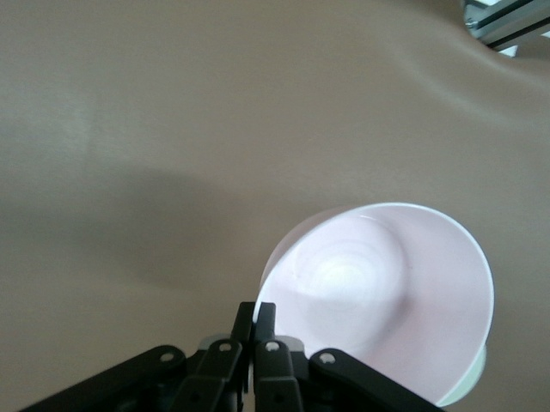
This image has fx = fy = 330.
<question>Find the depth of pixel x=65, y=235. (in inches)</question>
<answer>13.2 inches.</answer>
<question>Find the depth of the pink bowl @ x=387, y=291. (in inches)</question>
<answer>7.6 inches.</answer>
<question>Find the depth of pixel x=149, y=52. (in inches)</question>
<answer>13.0 inches.</answer>
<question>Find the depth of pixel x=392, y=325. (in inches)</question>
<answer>7.6 inches.</answer>
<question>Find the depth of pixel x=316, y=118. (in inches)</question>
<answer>14.6 inches.</answer>
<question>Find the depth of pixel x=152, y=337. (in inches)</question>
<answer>14.1 inches.</answer>
